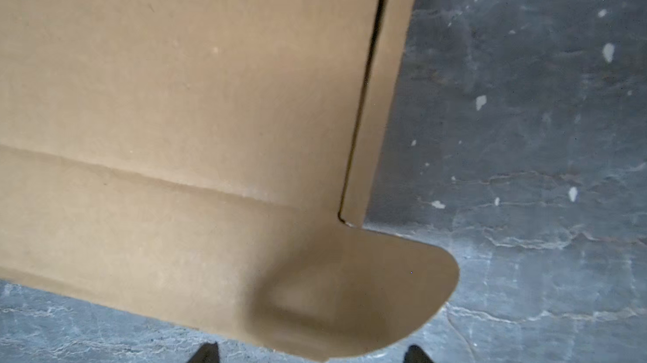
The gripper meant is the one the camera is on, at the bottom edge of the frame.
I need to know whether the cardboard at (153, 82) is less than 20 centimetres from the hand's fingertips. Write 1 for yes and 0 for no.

1

